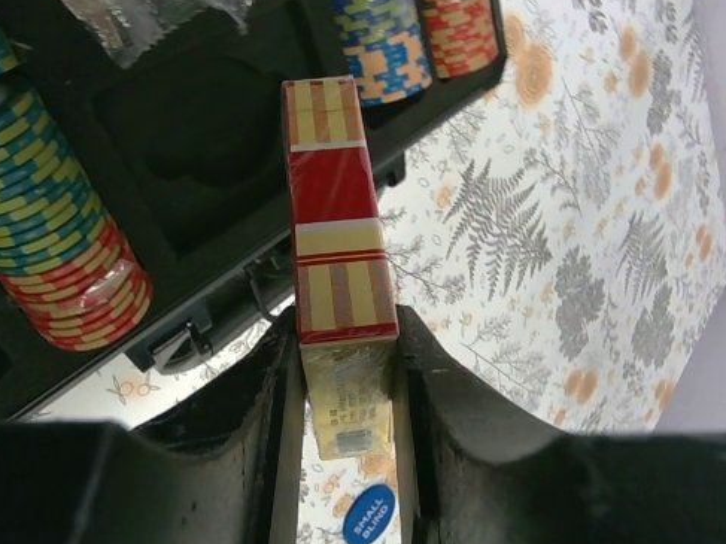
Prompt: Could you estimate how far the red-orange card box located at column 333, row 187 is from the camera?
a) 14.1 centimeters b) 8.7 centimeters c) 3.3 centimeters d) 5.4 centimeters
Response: a

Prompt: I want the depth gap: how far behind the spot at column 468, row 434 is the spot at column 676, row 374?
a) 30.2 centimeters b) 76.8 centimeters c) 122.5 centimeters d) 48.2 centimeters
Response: b

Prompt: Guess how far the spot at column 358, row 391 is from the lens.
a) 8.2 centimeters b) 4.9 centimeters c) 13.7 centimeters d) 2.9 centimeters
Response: c

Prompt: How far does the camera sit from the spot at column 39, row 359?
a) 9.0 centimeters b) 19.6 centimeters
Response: b

